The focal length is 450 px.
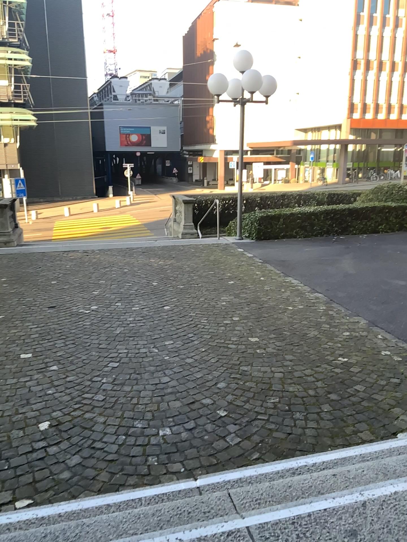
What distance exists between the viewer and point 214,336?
499 centimetres

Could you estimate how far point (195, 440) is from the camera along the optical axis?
3.19m

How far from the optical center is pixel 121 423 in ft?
11.1

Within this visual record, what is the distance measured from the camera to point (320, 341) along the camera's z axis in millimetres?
4883

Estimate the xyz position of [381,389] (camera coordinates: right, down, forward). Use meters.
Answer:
(1.52, 1.06, 3.83)

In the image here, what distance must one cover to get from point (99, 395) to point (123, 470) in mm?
975

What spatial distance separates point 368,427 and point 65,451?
7.07 ft

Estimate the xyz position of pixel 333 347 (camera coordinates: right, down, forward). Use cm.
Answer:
(136, 86, 471)

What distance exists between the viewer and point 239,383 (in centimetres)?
399

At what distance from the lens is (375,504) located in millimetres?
2014

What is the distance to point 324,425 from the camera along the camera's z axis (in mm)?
3357

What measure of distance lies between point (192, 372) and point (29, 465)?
1.68m

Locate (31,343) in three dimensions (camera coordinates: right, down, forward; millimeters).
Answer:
(-1801, 823, 4754)

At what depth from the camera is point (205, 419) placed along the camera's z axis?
3.44 m

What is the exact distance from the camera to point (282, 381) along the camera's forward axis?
4.02 meters
